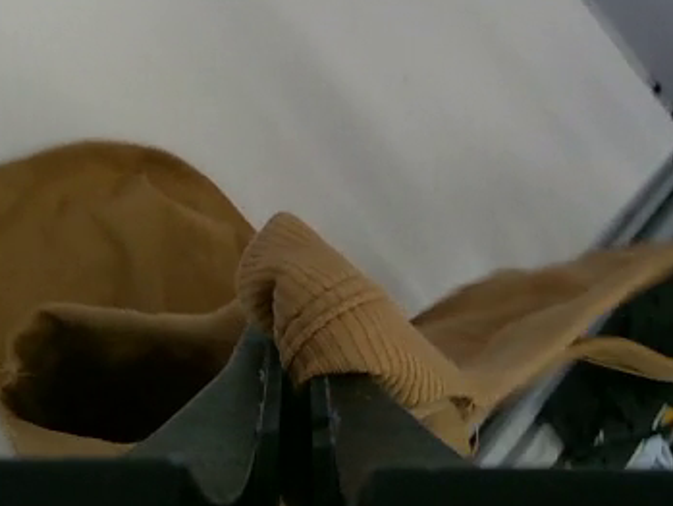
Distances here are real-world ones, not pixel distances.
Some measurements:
[INFO] distance pixel (459, 10) to pixel (332, 130): 17.9 centimeters
[INFO] sensor-to-pixel (631, 217) distance: 62.6 centimeters
[INFO] line length pixel (544, 76) to pixel (631, 217): 13.7 centimeters
[INFO] nearer to lens (pixel (340, 85) / pixel (459, 10)): pixel (340, 85)
[INFO] straight-line distance pixel (180, 153) to pixel (340, 85): 13.4 centimeters
